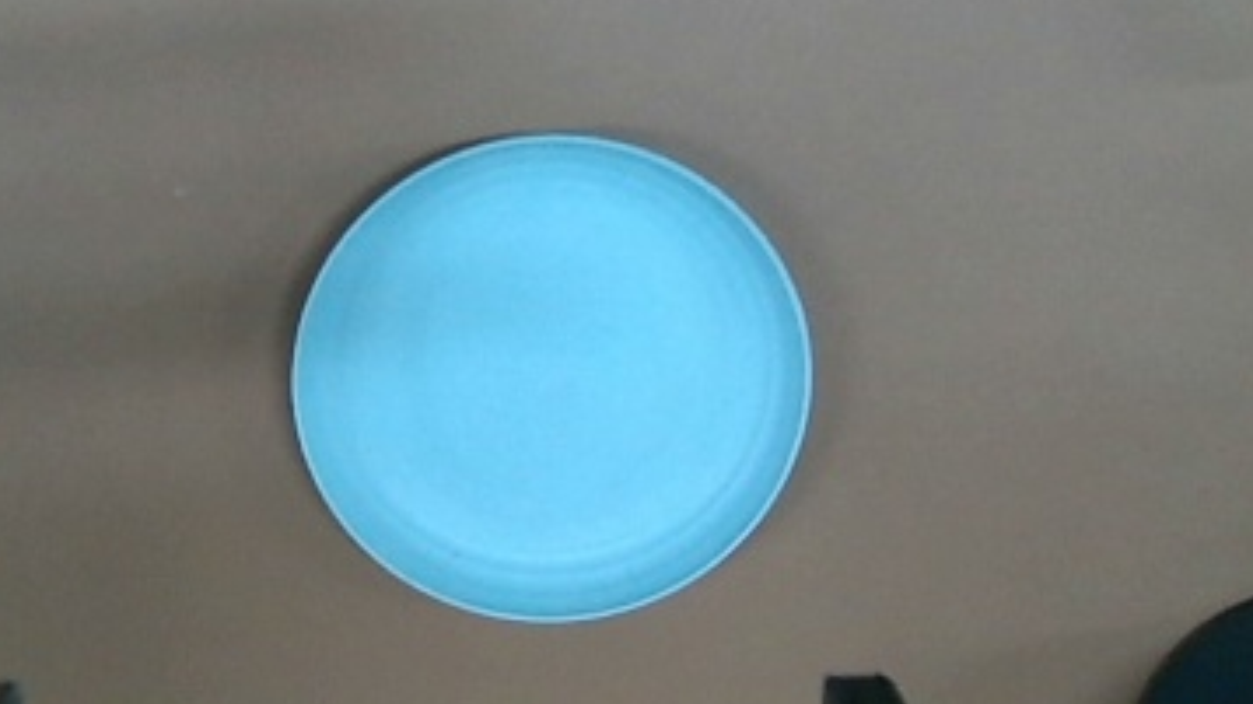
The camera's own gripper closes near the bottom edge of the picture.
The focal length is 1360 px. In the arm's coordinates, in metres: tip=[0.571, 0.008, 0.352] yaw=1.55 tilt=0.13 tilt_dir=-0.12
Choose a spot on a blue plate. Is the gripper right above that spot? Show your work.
Blue plate: at (554, 366)
Where the gripper would land: (493, 123)
Gap right in the picture ≈ 0.023 m
Gap up in the picture ≈ -0.099 m
Picture right, in the arm's axes = (cos(yaw), sin(yaw)) = (cos(1.55), sin(1.55)) = (0.021, 1.000)
Picture up, in the arm's axes = (-sin(yaw), cos(yaw)) = (-1.000, 0.021)
Move = gap right × picture right + gap up × picture up = 0.023 × (0.021, 1.000) + (-0.099) × (-1.000, 0.021) = (0.099, 0.021) m
Target = tip + move = (0.571, 0.008) + (0.099, 0.021) = (0.670, 0.029) m
Distance to move = √(0.099² + 0.021²) = 0.101 m
Lined up (within 0.02 m)? 0.101 ≥ 0.02, so no
